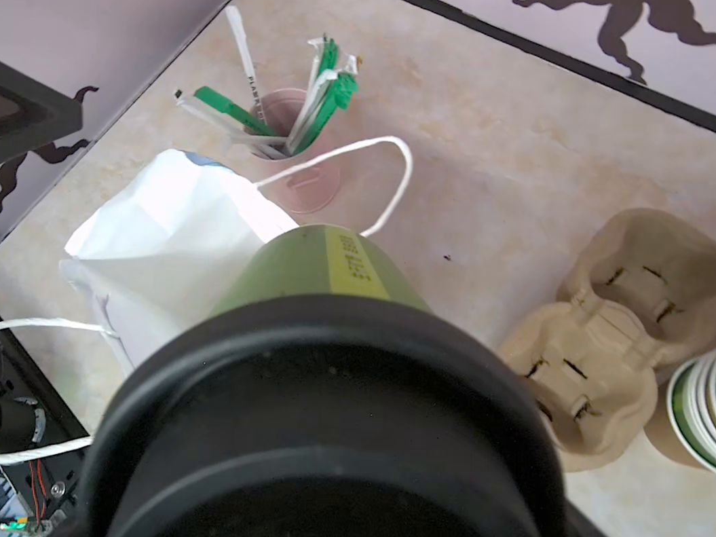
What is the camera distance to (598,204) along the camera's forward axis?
54.1 cm

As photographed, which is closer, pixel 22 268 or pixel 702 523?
pixel 702 523

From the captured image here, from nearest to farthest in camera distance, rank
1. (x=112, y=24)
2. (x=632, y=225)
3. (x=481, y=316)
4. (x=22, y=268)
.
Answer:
(x=632, y=225) < (x=481, y=316) < (x=22, y=268) < (x=112, y=24)

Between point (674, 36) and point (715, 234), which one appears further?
point (674, 36)

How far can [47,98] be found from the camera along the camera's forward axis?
23.7 centimetres

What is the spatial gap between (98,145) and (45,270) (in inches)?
7.70

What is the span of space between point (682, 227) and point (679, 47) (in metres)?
0.28

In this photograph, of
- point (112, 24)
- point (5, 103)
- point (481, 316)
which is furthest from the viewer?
point (112, 24)

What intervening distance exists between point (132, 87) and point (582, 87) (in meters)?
0.69

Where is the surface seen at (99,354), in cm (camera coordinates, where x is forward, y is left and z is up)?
(55.1, 32.7, -10.0)

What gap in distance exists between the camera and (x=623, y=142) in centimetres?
56.4

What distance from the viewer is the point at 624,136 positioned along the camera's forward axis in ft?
1.86

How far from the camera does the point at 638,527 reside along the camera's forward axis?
1.424 feet

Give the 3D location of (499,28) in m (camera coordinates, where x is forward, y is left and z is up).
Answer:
(0.669, -0.200, 0.328)

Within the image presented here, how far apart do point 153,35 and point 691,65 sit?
770 millimetres

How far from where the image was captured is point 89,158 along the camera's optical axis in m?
0.66

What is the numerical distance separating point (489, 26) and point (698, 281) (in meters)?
0.44

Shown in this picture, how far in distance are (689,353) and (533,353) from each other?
0.11 metres

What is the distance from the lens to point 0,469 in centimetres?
50.3

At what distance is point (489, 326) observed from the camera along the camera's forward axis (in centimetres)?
50.8

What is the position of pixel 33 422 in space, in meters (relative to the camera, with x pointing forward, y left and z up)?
(0.490, 0.367, -0.162)

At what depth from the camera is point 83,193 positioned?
0.64 m

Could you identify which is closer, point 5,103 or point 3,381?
point 5,103
